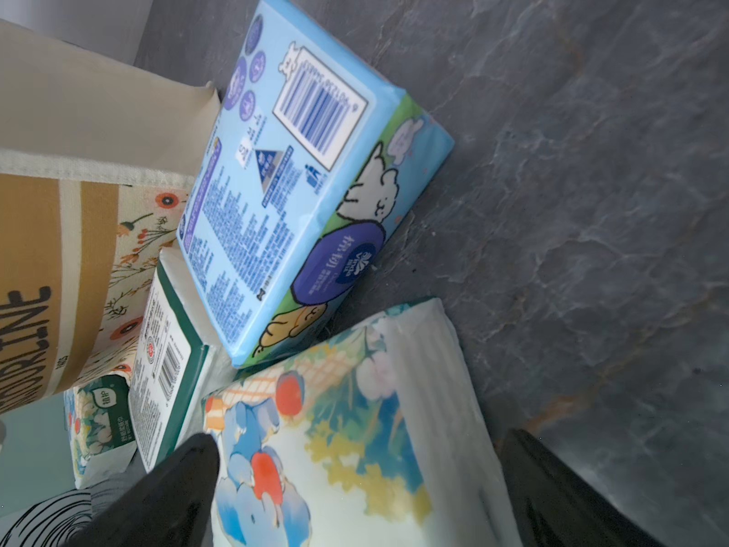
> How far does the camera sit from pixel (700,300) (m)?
0.09 meters
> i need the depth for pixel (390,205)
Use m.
0.13 meters
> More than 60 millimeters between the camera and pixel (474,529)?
yes
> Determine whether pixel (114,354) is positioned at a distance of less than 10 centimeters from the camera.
no
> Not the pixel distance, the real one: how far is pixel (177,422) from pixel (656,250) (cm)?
25 centimeters
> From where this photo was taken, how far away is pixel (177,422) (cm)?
19 centimeters
